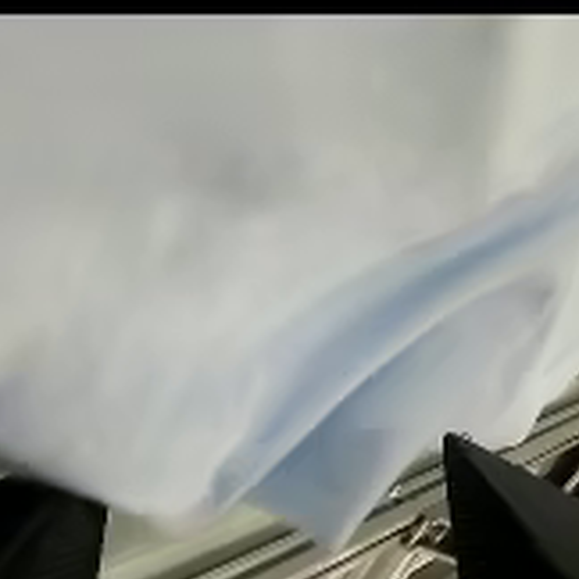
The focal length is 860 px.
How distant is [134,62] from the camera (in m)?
0.126

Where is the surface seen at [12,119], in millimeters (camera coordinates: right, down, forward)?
(-38, -23, 119)

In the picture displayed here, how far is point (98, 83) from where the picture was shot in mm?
124

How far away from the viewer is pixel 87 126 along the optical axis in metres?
0.128

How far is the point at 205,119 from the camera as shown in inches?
5.59

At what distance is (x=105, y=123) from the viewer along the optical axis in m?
0.130

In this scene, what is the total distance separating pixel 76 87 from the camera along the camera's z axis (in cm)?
12.2

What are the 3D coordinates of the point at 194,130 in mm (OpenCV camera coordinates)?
(-16, -26, 142)

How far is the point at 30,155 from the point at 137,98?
0.060ft

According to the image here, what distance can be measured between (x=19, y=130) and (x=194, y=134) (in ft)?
0.102

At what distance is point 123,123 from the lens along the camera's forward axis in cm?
13.2

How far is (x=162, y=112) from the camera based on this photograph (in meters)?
0.135

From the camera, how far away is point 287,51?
144mm

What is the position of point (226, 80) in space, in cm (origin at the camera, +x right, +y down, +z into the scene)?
(-1.0, -3.4, 13.9)
